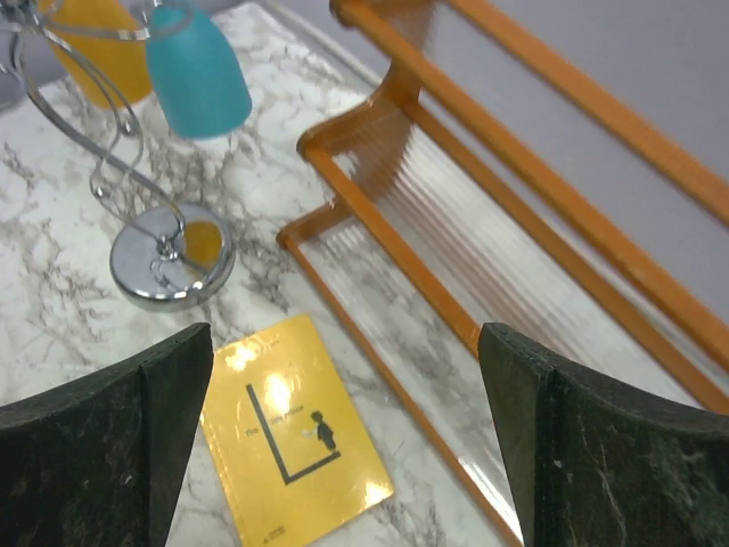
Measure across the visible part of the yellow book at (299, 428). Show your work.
Real size ≈ 14.6 cm
Endpoints: (217, 469), (351, 403)
Size in the image = √((351 - 217)² + (469 - 403)²) = 149 px
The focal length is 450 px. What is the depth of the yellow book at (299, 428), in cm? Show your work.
Distance from the camera = focal length · real size / size in the image = 450 · 14.6 / 149 = 44.1 cm
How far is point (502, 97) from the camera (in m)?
0.363
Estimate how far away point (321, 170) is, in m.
0.432
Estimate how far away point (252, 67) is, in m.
0.736
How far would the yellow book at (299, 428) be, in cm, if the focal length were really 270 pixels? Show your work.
Distance from the camera = focal length · real size / size in the image = 270 · 14.6 / 149 = 26.5 cm
